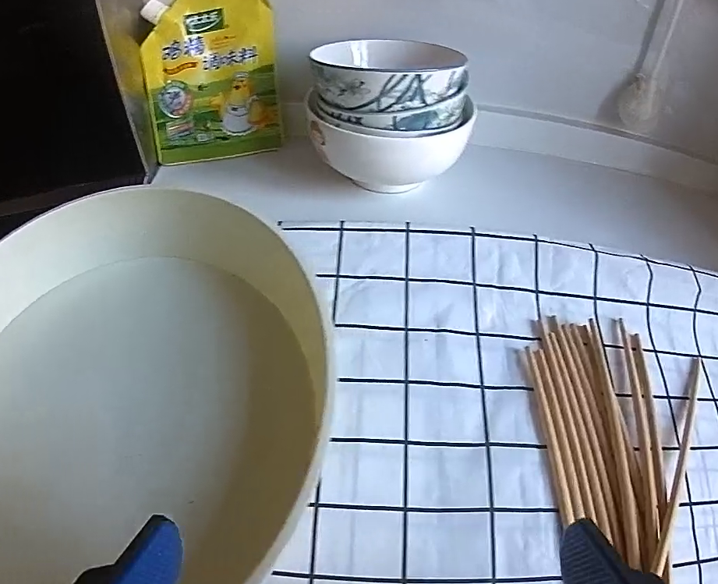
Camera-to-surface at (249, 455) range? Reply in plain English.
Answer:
Estimated at 228 mm.
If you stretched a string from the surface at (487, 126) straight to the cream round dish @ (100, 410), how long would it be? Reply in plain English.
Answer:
Around 418 mm.
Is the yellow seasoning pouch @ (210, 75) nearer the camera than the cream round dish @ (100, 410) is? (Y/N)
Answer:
N.
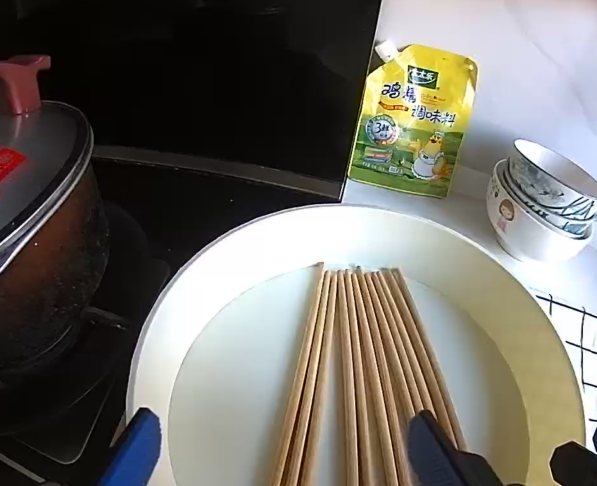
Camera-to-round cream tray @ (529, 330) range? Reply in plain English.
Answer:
Estimated at 259 mm.
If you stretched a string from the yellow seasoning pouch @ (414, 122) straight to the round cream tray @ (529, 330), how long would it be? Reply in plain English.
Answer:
Around 263 mm.
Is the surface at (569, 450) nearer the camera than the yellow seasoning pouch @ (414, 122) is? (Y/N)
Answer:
Y.
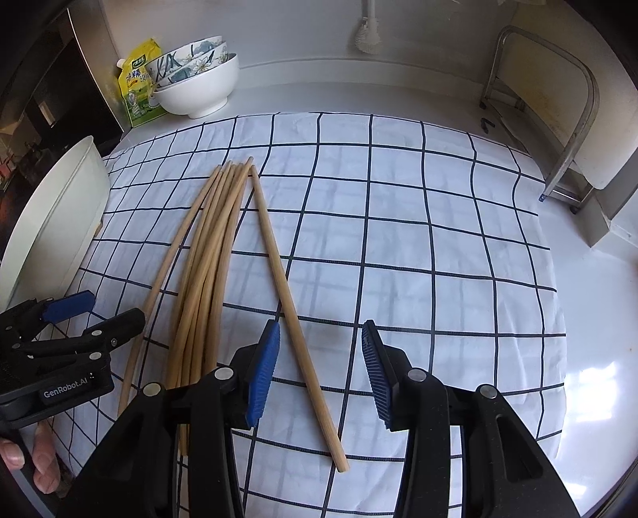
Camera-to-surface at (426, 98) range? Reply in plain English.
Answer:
Estimated at 269 mm.
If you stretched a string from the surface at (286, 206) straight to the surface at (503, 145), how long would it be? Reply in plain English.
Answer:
Around 220 mm.
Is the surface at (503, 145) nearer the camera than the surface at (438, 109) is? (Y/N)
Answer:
Y.
